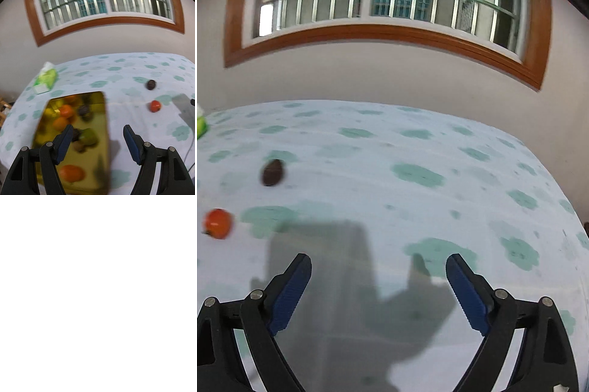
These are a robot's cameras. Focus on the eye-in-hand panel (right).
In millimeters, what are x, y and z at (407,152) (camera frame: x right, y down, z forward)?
(24, -69, 292)

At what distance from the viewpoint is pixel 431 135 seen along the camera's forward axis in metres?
0.364

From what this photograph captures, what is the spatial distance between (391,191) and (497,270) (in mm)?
149

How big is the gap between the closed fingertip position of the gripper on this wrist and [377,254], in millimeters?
31

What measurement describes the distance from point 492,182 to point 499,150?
174mm

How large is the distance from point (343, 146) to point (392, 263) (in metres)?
0.205

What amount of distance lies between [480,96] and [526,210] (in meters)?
0.574

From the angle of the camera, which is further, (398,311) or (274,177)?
(274,177)

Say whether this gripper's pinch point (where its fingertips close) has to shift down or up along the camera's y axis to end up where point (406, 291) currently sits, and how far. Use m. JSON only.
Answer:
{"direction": "down", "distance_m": 0.033}

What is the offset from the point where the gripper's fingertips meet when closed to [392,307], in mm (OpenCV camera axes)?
(10, 41, -4)

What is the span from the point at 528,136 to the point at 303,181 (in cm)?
91.4

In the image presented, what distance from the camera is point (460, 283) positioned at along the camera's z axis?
89 mm

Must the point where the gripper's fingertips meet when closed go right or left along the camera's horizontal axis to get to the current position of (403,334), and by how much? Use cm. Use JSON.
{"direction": "right", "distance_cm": 1.9}

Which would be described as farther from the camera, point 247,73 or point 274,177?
point 247,73

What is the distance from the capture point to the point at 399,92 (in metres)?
0.642

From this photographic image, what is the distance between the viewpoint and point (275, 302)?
0.188 ft

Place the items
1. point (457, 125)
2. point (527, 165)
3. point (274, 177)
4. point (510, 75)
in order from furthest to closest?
point (510, 75) → point (457, 125) → point (527, 165) → point (274, 177)

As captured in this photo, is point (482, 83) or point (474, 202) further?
point (482, 83)

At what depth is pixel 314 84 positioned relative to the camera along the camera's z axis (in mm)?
627

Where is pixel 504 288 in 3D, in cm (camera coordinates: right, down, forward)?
(11.2, 8.8, 14.2)

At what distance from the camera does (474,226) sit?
197 mm

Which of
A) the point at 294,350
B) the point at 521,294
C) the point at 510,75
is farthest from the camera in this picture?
the point at 510,75

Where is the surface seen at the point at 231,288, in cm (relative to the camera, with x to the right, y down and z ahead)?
(-13.9, 7.9, 10.0)

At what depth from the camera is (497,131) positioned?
50.9 centimetres

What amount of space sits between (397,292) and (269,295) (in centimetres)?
9.9

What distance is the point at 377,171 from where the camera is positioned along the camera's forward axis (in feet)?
0.799

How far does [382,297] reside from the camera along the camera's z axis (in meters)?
0.128
